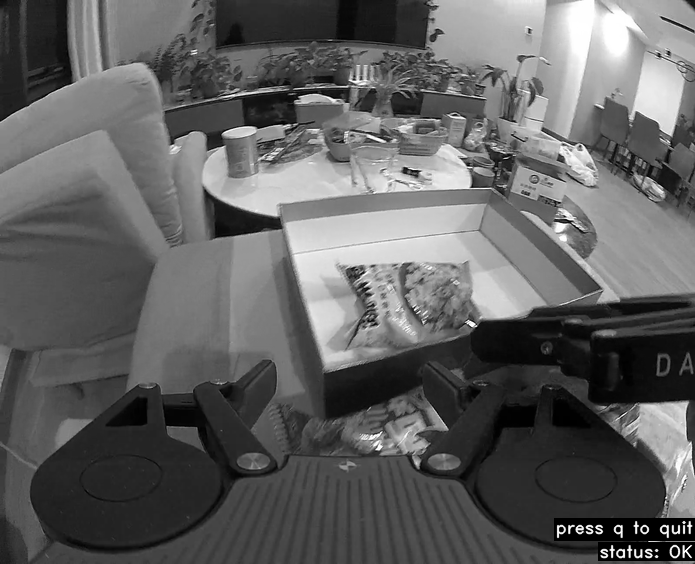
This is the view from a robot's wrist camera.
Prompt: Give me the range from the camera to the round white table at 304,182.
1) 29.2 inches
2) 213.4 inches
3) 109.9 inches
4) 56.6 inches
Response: 1

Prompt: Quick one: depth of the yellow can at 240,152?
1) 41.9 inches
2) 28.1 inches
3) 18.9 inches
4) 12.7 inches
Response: 2

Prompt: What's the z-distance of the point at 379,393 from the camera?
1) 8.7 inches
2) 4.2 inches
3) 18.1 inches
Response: 1

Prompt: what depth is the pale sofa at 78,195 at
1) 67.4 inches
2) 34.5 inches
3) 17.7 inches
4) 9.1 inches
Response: 4

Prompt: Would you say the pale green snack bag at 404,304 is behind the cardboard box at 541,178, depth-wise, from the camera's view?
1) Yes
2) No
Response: 2

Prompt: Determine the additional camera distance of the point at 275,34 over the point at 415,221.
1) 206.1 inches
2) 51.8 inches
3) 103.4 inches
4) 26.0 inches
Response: 2

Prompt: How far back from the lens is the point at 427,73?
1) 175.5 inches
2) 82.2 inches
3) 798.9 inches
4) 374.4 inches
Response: 2

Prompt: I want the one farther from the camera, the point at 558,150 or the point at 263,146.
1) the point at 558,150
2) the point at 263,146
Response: 1

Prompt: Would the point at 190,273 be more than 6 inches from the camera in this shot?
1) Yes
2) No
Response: 1

